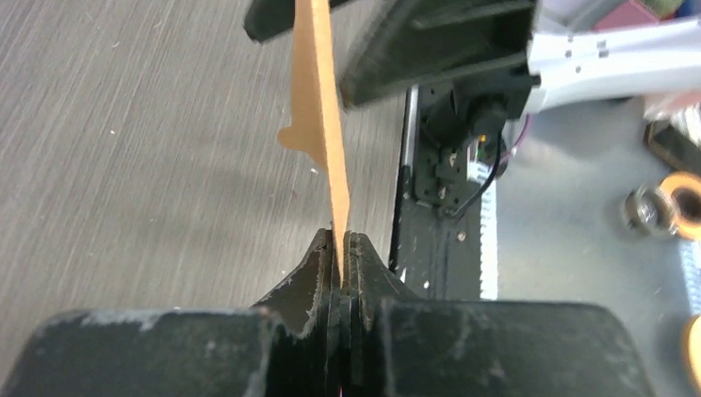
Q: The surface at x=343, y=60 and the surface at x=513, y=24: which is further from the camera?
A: The surface at x=343, y=60.
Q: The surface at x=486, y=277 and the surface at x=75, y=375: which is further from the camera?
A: The surface at x=486, y=277.
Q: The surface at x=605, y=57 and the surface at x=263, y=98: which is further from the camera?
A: The surface at x=263, y=98.
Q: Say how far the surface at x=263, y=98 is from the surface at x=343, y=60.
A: ~4.7 inches.
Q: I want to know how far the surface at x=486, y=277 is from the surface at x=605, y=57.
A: ~10.1 inches.
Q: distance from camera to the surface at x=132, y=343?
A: ~1.3 inches.
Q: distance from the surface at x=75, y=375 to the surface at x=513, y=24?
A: ~7.1 inches.
